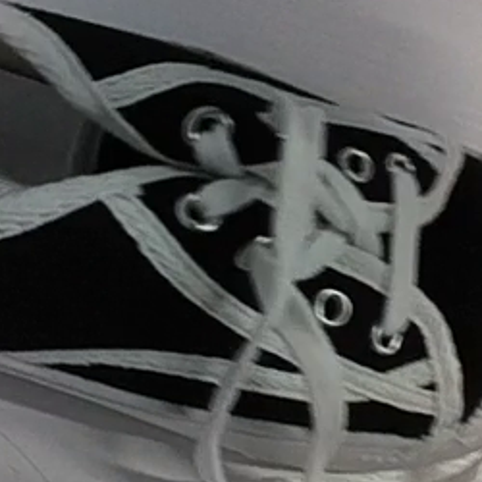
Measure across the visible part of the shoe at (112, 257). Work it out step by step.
Physical size ≈ 7.5 cm
Opposite edges: (66, 391), (186, 47)
Size in pixels = √((186 - 66)² + (391 - 47)²) = 364 px
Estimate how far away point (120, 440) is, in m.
0.163
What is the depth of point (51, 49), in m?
0.116
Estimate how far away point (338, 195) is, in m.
0.137
